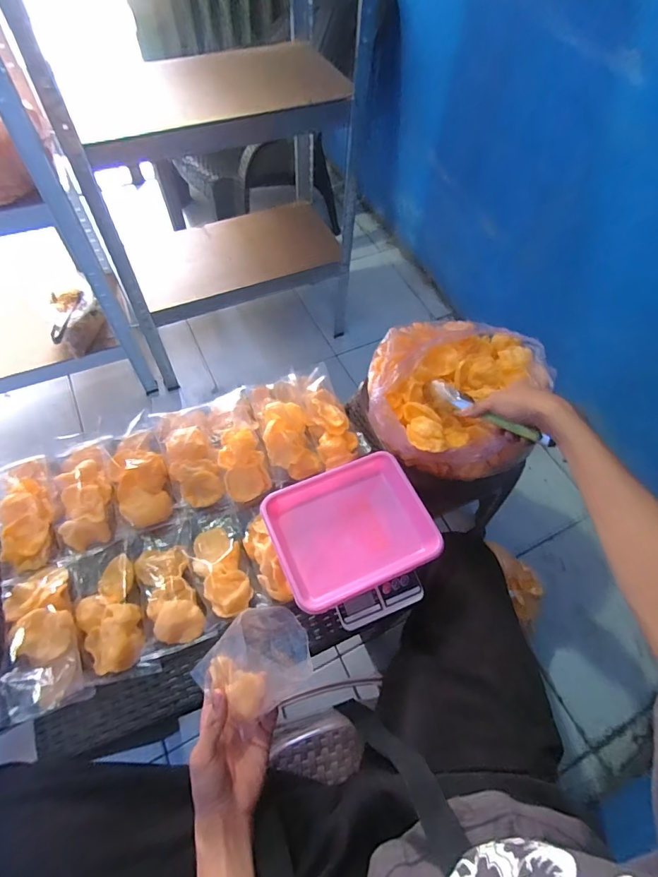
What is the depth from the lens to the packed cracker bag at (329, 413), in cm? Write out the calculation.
Edge pixels: (315, 368), (365, 455)
Actual size across the line of sight ≈ 17.8 cm
Apparent size = √((365 − 315)² + (455 − 368)²) = 100 px
Focal length ≈ 440 px
Distance = focal length × actual size / apparent size = 440 × 17.8 / 100 = 78.3 cm
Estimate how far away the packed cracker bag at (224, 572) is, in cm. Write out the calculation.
Edge pixels: (194, 515), (227, 623)
Actual size across the line of sight ≈ 16.9 cm
Apparent size = √((227 − 194)² + (623 − 515)²) = 113 px
Distance = focal length × actual size / apparent size = 440 × 16.9 / 113 = 65.8 cm
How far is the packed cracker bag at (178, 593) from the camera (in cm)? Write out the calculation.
Edge pixels: (152, 531), (183, 645)
Actual size across the line of sight ≈ 17.0 cm
Apparent size = √((183 − 152)² + (645 − 531)²) = 118 px
Distance = focal length × actual size / apparent size = 440 × 17.0 / 118 = 63.4 cm
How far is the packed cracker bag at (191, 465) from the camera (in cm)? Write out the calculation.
Edge pixels: (179, 411), (205, 509)
Actual size across the line of sight ≈ 16.4 cm
Apparent size = √((205 − 179)² + (509 − 411)²) = 101 px
Distance = focal length × actual size / apparent size = 440 × 16.4 / 101 = 71.4 cm
